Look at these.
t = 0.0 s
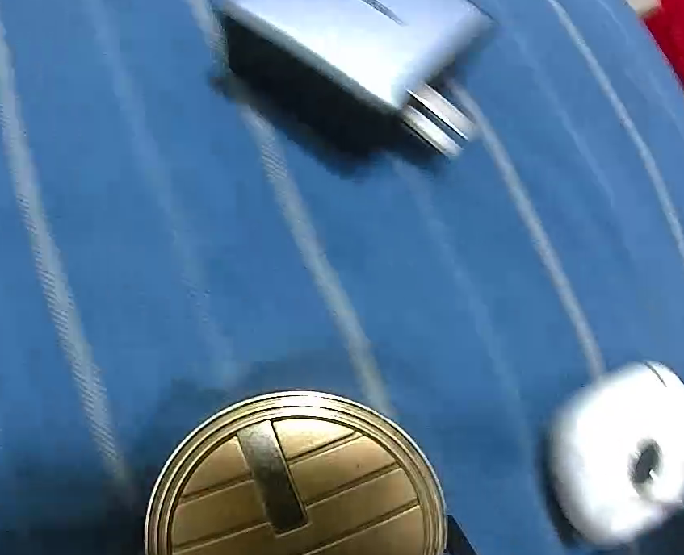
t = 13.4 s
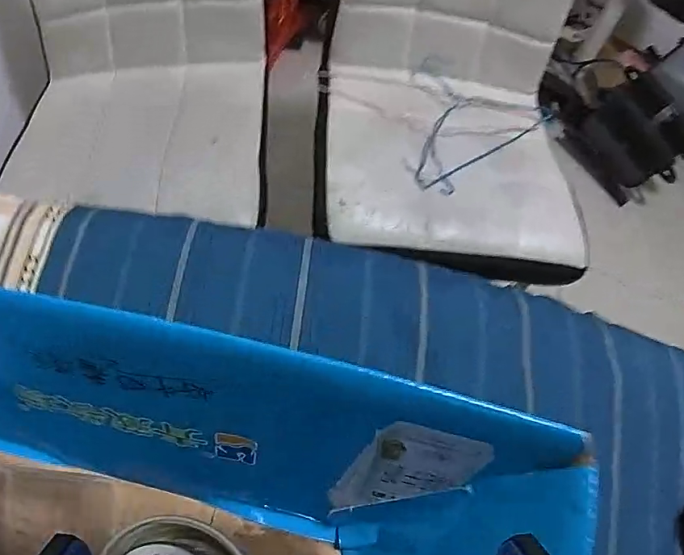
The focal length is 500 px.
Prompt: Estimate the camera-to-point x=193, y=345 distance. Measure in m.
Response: 0.136 meters.

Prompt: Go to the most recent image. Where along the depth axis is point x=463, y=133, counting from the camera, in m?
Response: About 0.786 meters from the camera.

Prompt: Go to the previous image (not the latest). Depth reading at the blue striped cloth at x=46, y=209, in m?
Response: I'd estimate 0.126 meters.

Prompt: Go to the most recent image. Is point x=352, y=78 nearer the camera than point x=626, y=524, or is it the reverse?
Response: It's point x=626, y=524.

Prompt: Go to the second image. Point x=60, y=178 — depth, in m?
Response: That's 0.653 meters.

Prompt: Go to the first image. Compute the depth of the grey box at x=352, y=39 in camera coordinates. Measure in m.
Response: I'd estimate 0.126 meters.

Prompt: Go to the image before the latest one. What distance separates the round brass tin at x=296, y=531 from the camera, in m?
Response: Roughly 0.087 meters from the viewpoint.

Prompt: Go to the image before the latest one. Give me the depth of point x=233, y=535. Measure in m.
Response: Depth: 0.085 meters.

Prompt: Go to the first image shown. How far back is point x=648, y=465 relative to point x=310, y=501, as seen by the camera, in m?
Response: Something like 0.032 meters.

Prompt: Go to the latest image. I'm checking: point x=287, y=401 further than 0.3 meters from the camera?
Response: nope

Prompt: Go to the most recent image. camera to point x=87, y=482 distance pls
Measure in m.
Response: Roughly 0.203 meters.

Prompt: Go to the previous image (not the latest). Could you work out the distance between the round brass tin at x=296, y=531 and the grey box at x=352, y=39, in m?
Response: About 0.123 meters, straight-line.

